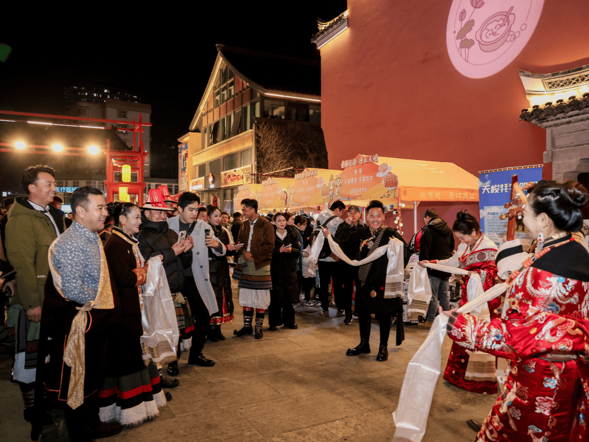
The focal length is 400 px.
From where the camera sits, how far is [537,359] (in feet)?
6.55

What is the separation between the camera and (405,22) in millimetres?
10932

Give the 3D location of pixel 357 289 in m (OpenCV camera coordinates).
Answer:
(0.89, 0.96, 5.54)

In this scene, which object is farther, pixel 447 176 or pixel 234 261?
pixel 447 176

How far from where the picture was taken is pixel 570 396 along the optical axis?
6.47ft

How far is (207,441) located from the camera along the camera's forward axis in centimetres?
307

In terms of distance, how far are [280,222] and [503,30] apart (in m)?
6.22

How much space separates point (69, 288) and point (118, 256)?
478 millimetres

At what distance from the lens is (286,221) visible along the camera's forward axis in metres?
7.69

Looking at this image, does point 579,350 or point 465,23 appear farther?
point 465,23

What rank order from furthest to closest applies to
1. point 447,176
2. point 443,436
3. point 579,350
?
point 447,176
point 443,436
point 579,350

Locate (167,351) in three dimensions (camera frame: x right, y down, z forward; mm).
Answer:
(-1128, 1169, 3587)

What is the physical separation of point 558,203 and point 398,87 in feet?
32.8

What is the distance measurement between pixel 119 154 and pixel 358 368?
1244 cm

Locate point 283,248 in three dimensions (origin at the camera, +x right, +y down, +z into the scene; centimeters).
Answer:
(-17, 43, 634)

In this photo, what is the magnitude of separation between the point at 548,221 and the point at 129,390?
322 cm

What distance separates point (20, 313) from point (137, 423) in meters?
1.44

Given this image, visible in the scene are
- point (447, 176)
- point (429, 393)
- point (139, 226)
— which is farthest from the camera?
point (447, 176)

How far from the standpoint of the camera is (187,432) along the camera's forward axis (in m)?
3.20

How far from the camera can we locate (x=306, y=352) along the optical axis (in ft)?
17.3

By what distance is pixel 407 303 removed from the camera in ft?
21.4

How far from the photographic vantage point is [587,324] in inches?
78.2

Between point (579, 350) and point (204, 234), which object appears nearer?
point (579, 350)
